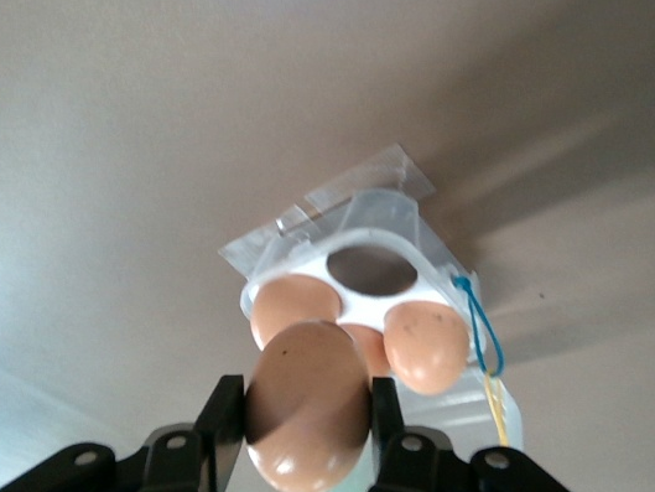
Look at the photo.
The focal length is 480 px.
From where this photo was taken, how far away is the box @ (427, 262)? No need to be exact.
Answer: 21 cm
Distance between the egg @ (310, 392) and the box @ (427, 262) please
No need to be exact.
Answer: 9 cm
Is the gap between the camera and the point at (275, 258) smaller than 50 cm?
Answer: Yes
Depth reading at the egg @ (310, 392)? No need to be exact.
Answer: 14 cm
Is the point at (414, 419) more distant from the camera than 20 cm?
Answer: Yes
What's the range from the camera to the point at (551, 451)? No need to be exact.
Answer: 36 cm
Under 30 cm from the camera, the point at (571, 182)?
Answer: Yes
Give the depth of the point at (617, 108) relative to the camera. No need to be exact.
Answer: 17 cm
